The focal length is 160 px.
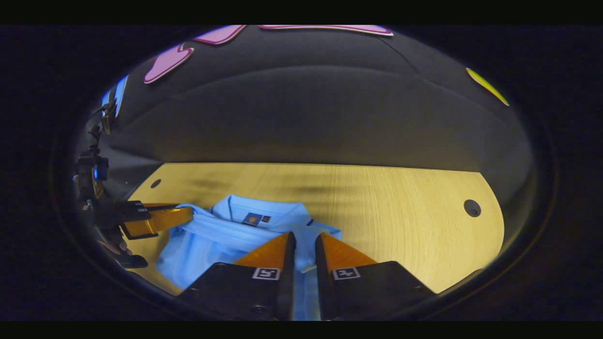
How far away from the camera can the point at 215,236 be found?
6.88 inches

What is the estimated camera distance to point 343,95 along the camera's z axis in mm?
191

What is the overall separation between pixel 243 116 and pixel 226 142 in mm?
99

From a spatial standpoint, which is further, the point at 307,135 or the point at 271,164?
the point at 271,164

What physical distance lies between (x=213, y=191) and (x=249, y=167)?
11.3 centimetres

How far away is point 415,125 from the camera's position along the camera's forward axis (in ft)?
0.667

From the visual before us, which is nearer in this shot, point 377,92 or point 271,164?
point 377,92

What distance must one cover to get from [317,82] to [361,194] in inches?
8.79

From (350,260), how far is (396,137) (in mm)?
248

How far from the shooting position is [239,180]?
1.095ft

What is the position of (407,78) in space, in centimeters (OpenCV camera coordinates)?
(14.6, -14.5, 13.8)

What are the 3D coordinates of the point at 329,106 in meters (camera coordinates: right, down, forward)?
(0.041, -0.108, 0.211)

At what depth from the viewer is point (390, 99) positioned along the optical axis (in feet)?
0.584

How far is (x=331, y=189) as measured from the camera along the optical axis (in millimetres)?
285

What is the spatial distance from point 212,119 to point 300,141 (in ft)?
0.604

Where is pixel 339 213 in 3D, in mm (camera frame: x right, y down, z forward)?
(63, 81, 239)

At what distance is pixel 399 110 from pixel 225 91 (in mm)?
278

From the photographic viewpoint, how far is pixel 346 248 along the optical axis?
102 mm

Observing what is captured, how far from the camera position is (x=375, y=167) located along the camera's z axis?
32.0cm

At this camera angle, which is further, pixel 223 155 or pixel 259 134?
pixel 223 155

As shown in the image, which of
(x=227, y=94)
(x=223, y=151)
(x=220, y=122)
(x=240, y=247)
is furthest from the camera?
(x=223, y=151)

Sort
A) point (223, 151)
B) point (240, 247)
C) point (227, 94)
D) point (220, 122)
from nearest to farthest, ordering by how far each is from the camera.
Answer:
point (240, 247)
point (227, 94)
point (220, 122)
point (223, 151)

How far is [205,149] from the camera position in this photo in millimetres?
341
